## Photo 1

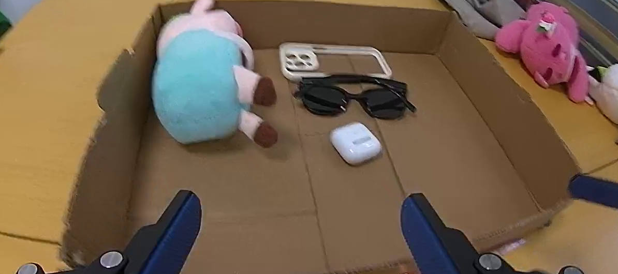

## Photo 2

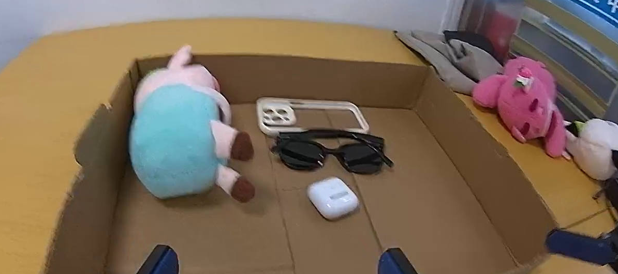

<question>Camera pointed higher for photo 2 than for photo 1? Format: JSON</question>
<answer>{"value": "yes"}</answer>
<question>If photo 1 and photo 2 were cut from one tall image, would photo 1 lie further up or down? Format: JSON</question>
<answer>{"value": "down"}</answer>
